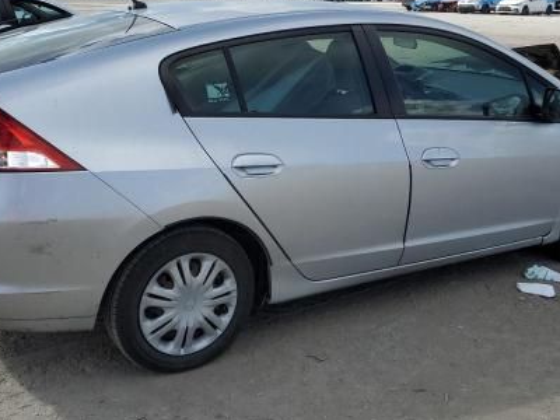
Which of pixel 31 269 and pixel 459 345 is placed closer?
pixel 31 269

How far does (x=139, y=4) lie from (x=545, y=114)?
2.41 m

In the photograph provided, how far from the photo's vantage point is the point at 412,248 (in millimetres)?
4172

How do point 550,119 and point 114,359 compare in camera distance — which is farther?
point 550,119

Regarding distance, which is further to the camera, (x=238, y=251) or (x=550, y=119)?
(x=550, y=119)

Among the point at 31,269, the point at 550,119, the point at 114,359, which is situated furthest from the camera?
the point at 550,119

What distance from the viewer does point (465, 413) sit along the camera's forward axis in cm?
337

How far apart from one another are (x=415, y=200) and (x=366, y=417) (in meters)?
1.21

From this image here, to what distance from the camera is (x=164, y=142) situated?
3.31 meters

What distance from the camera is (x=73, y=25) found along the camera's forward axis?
4098 millimetres

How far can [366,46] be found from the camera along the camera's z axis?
4.00 meters

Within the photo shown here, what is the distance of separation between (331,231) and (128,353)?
3.63ft

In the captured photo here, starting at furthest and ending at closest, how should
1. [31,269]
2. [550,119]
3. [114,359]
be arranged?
[550,119], [114,359], [31,269]

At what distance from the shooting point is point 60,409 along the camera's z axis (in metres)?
3.33

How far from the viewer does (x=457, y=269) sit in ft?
16.3

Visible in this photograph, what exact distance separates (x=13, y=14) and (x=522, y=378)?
885 centimetres

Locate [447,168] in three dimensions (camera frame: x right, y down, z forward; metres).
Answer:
(0.87, -0.22, 4.12)

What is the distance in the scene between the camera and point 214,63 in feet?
11.7

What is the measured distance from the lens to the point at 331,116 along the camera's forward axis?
3794mm

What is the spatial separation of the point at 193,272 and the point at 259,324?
77cm

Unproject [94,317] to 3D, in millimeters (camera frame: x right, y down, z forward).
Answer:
(-787, 454, 3354)

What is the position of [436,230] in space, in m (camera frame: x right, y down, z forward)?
(0.83, 0.11, 4.22)

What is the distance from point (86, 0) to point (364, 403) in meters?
69.4
